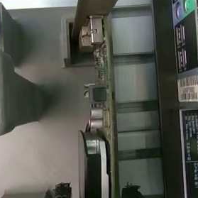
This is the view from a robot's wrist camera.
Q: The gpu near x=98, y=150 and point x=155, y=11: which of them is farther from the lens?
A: Point x=155, y=11.
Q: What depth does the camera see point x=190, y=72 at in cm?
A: 19.5 centimeters.
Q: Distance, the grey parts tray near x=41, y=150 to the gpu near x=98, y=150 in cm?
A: 8.6 centimeters.
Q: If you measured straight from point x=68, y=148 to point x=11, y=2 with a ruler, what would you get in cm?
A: 13.0 centimeters.
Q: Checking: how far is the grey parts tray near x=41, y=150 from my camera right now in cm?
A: 22.4 centimeters.
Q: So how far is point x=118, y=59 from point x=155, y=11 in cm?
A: 4.6 centimeters.
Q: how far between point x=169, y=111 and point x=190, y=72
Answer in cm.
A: 3.8 centimeters.
